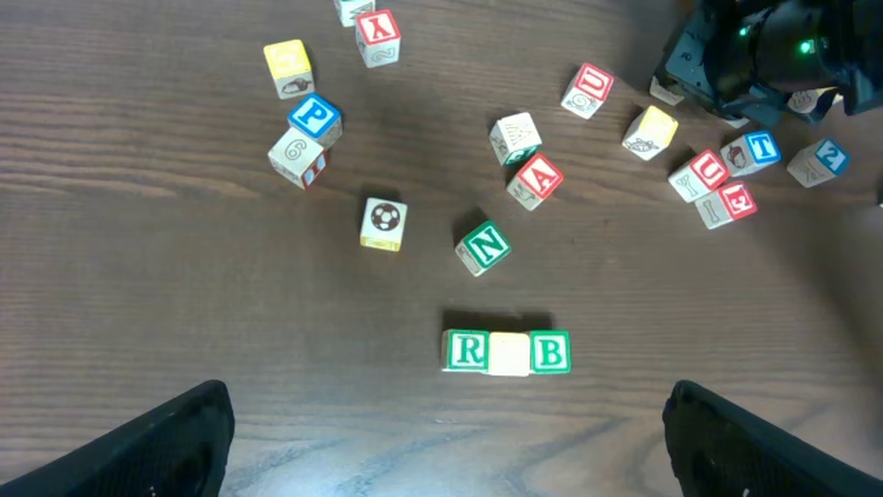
> Per the end effector's camera, does it need to go up or down to point at the block at [286, 54]?
A: down
B: up
B
> Per the end effector's camera, does it need to go up or down to point at the red-faced cube at [589, 87]?
A: down
B: up
B
> State whether the block at [286, 54] appears left or right of the gripper.
A: right
B: left
B
> how much further does the gripper need to advance to be level with the red-faced cube at [589, 87]
A: 340 millimeters
B: 157 millimeters
A
> Please say whether the red-faced cube at [589, 87] lies to the right of the robot's hand.
A: No
B: Yes
B
